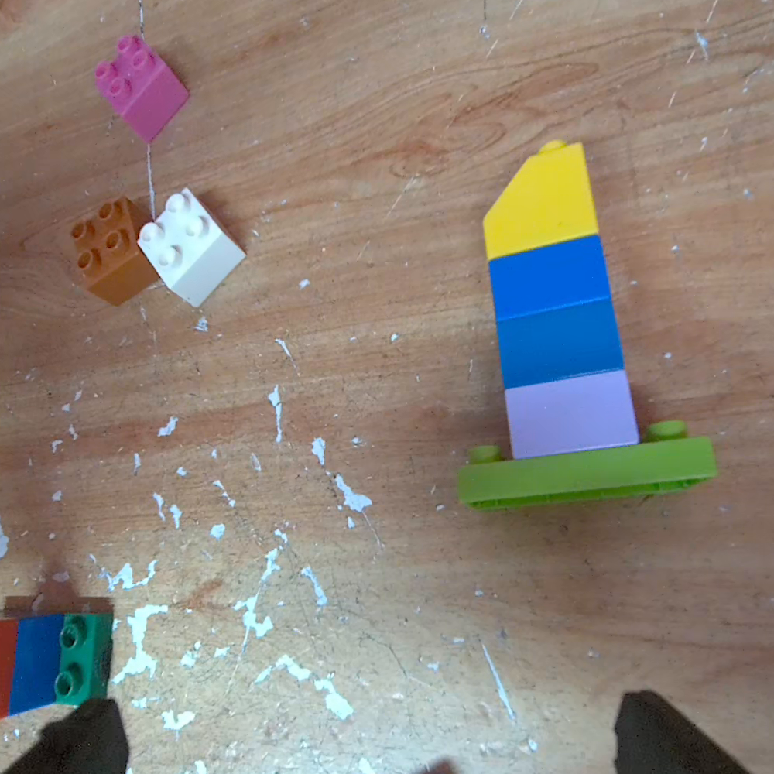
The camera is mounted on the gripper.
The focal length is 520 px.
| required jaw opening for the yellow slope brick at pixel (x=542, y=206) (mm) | 29 |
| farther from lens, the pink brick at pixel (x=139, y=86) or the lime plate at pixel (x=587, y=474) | pink brick |
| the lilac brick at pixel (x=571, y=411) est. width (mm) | 19 |
